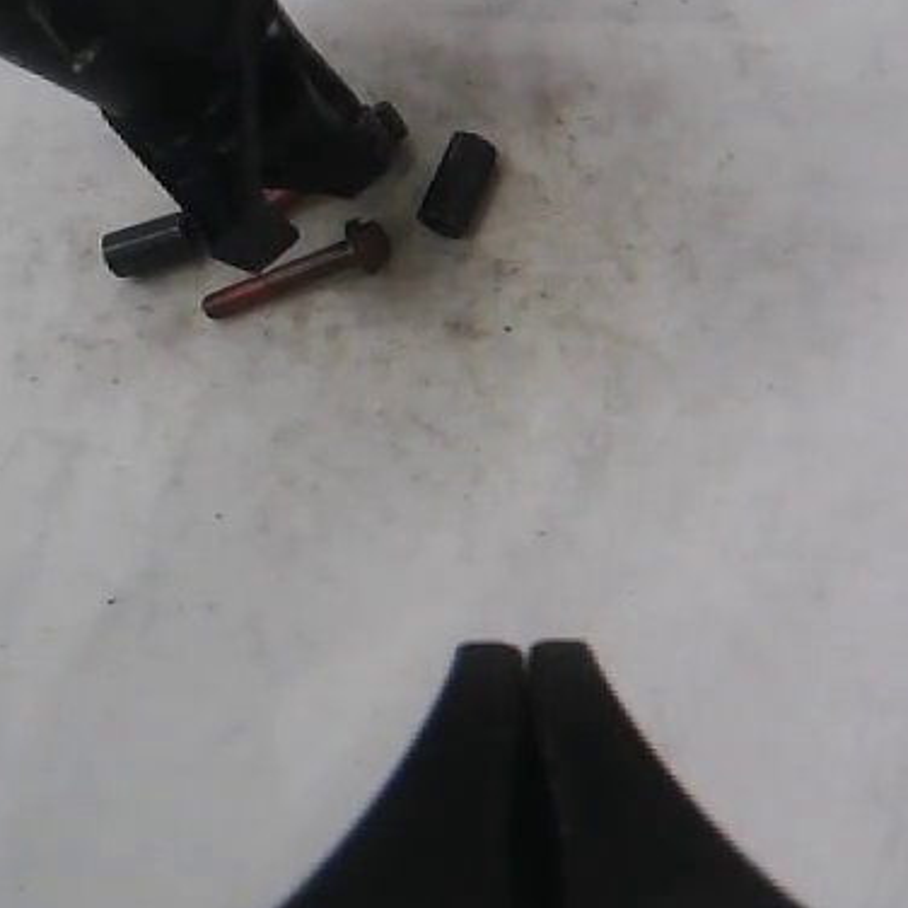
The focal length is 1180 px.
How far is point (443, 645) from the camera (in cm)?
37.5
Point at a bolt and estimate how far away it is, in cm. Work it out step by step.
Location: (368, 247)
Opposite edges: (208, 295), (388, 238)
Size in the image = √((388 − 208)² + (295 − 238)²) = 189 px
Actual size ≈ 7.2 cm
Depth = focal length × actual size / size in the image = 1180 × 7.2 / 189 = 45.0 cm
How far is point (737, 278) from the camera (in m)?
0.39
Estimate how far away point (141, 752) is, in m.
0.39
